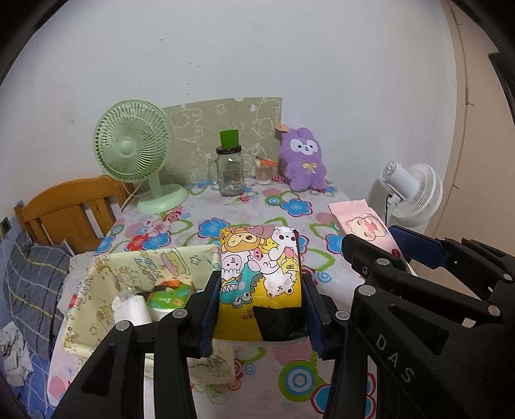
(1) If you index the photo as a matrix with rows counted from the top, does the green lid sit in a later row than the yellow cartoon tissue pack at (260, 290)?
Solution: no
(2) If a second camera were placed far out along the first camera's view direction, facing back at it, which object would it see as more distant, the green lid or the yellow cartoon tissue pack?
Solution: the yellow cartoon tissue pack
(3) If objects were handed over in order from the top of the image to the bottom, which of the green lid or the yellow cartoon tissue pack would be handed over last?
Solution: the yellow cartoon tissue pack
